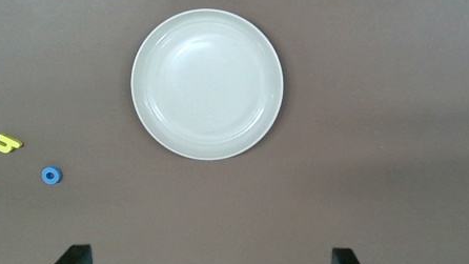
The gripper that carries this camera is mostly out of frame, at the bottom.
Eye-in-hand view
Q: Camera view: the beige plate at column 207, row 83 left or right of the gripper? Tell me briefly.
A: Confirmed: left.
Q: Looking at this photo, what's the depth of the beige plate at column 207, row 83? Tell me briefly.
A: Around 22 in.
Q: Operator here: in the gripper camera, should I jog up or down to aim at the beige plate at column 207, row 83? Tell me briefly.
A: Camera frame says up.
